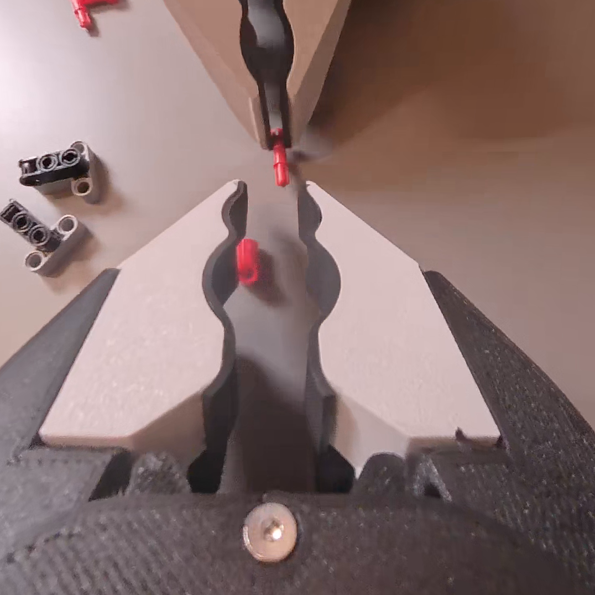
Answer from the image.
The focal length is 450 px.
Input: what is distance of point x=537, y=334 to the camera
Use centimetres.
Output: It's about 15.9 centimetres away.
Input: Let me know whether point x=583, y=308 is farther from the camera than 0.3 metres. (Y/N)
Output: N
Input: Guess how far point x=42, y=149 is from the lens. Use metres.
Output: The depth is 0.163 metres.
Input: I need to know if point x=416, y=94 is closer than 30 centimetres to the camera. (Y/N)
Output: Y
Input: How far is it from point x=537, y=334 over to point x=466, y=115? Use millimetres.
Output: Straight line: 86 millimetres.
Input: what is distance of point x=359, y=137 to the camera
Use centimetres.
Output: Its depth is about 16.8 centimetres.
